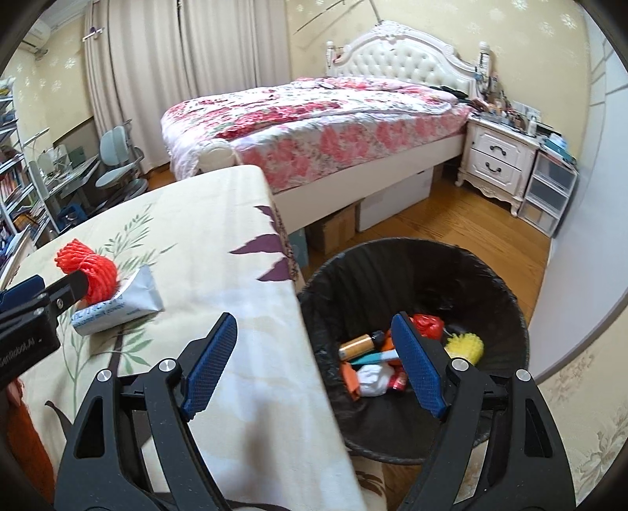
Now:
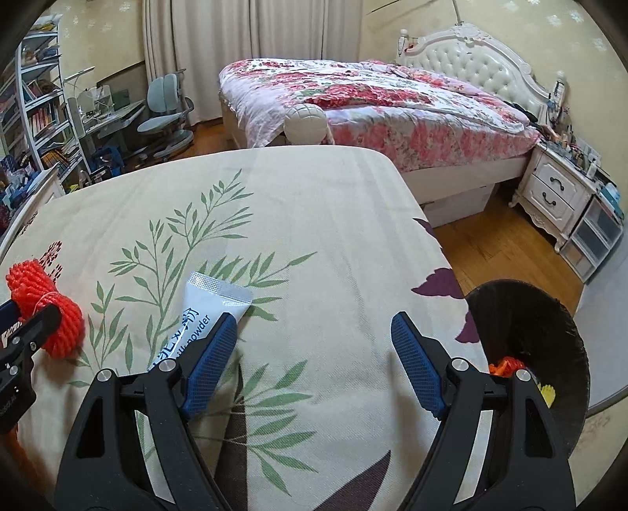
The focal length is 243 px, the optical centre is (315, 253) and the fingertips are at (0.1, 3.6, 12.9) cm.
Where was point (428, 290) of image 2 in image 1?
[243, 250]
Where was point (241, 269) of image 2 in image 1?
[136, 262]
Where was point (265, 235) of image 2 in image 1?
[153, 240]
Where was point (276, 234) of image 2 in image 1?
[159, 238]
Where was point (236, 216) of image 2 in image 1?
[141, 233]
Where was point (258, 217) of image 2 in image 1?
[152, 231]
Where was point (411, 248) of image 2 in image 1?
[242, 226]
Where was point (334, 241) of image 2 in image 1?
[190, 234]
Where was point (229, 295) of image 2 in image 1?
[125, 275]
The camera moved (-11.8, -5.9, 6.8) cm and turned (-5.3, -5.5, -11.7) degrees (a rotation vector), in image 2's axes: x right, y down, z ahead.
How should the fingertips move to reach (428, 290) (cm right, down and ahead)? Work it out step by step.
Match in image 1: (243, 250)
Lens distortion: too large to triangulate
Estimated depth: about 15.3 cm
Right of the camera: about 7.8 cm
Down from the camera: about 2.5 cm
From the fingertips = (right, down, depth) - fingertips = (7.8, 2.5, 15.3) - (0.1, 3.6, 12.9) = (7.7, -1.1, 2.4) cm
Between the fingers? no
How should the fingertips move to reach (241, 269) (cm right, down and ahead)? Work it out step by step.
Match in image 1: (136, 262)
Lens distortion: too large to triangulate
Estimated depth: about 16.0 cm
Right of the camera = (x - centre x) * depth / focal length = (241 - 315) * 16.0 / 243 = -4.9 cm
Down from the camera = (y - centre y) * depth / focal length = (269 - 253) * 16.0 / 243 = 1.1 cm
From the fingertips = (right, down, depth) - fingertips = (-4.9, 1.1, 16.0) - (0.1, 3.6, 12.9) = (-5.0, -2.5, 3.1) cm
Between the fingers? no
